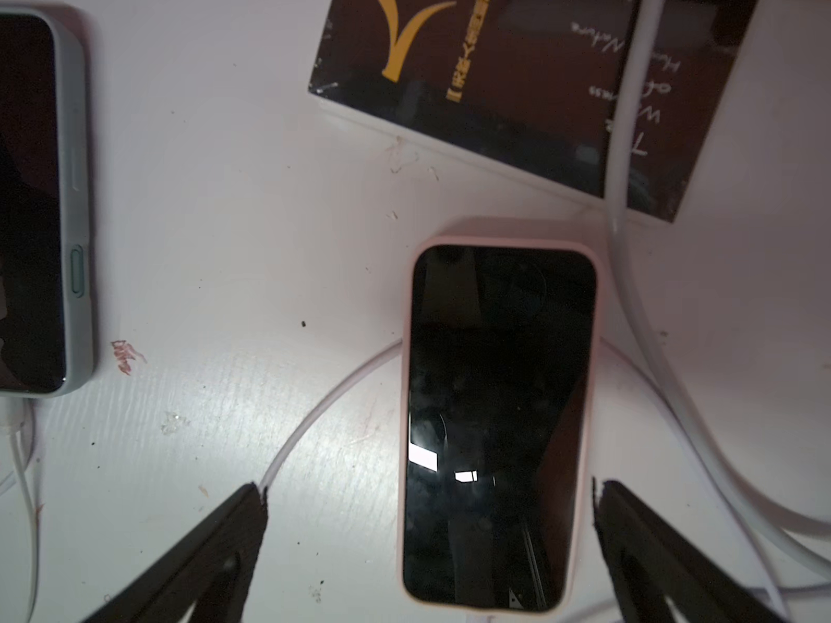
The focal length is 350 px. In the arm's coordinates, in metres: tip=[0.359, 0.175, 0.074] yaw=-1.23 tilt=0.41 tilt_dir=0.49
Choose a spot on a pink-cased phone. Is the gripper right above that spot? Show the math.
Pink-cased phone: pixel (499, 425)
Going straight down, the gripper lands at: (434, 430)
Gap right in the picture ≈ 0.025 m
Gap up in the picture ≈ 0.002 m
Picture right, in the arm's axes = (cos(yaw), sin(yaw)) = (cos(-1.23), sin(-1.23)) = (0.334, -0.942)
Picture up, in the arm's axes = (-sin(yaw), cos(yaw)) = (0.942, 0.334)
Move = gap right × picture right + gap up × picture up = 0.025 × (0.334, -0.942) + 0.002 × (0.942, 0.334) = (0.010, -0.023) m
New position = tip + move = (0.359, 0.175) + (0.010, -0.023) = (0.369, 0.152) m
Distance to move = √(0.010² + (-0.023)²) = 0.025 m
Lined up (within 0.02 m)? 0.025 ≥ 0.02, so no
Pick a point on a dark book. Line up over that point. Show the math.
Dark book: pixel (499, 78)
Going straight down, the gripper lands at: (434, 430)
Gap right in the picture ≈ 0.023 m
Gap up in the picture ≈ 0.124 m
Picture right, in the arm's axes = (cos(yaw), sin(yaw)) = (cos(-1.23), sin(-1.23)) = (0.334, -0.942)
Picture up, in the arm's axes = (-sin(yaw), cos(yaw)) = (0.942, 0.334)
Move = gap right × picture right + gap up × picture up = 0.023 × (0.334, -0.942) + 0.124 × (0.942, 0.334) = (0.124, 0.020) m
New position = tip + move = (0.359, 0.175) + (0.124, 0.020) = (0.483, 0.195) m
Distance to move = √(0.124² + 0.020²) = 0.126 m
Lined up already (within 0.02 m)? 0.126 ≥ 0.02, so no
